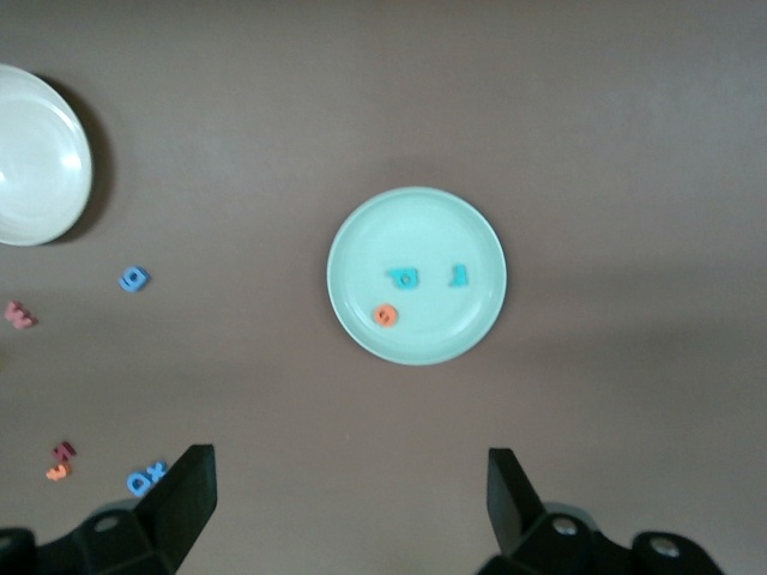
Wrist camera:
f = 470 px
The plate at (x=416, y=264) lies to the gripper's right.
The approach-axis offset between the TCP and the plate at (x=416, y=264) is 377 mm.
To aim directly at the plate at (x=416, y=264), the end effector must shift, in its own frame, up.
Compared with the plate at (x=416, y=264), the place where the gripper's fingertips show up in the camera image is lower.
